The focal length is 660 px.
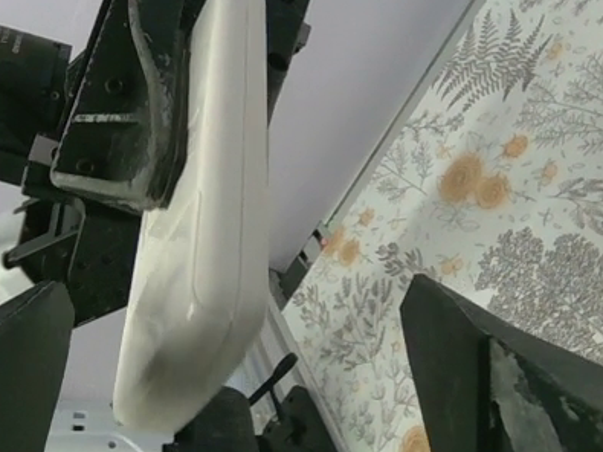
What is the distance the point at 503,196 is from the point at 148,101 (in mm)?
388

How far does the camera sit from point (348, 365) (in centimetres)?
58.5

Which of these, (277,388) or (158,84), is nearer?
(158,84)

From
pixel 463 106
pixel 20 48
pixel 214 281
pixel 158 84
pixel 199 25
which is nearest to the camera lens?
pixel 214 281

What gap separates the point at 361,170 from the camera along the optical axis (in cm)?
73.4

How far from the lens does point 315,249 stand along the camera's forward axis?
742 mm

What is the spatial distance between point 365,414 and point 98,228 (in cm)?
31.0

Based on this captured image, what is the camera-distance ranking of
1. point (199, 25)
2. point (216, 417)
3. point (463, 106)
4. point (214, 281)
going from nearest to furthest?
point (214, 281) < point (199, 25) < point (216, 417) < point (463, 106)

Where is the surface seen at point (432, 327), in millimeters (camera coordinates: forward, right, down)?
(129, 25, 19)

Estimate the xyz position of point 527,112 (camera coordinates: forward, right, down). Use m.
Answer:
(0.525, 0.173, -0.088)

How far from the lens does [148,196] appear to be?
0.512 feet

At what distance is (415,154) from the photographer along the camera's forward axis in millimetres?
625

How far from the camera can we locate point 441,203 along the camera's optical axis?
56.8 cm

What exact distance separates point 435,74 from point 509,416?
592 mm

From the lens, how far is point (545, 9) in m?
0.553

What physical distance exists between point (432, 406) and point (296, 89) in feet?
2.033

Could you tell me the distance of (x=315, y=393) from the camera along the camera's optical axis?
0.611 m

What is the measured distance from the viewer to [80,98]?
218mm

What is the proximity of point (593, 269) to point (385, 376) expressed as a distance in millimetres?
188

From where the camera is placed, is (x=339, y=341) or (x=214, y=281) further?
(x=339, y=341)

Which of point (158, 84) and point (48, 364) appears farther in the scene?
point (158, 84)

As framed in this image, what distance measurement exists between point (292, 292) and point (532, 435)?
0.654 meters

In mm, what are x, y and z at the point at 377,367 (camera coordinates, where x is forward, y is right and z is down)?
(555, 61, 116)
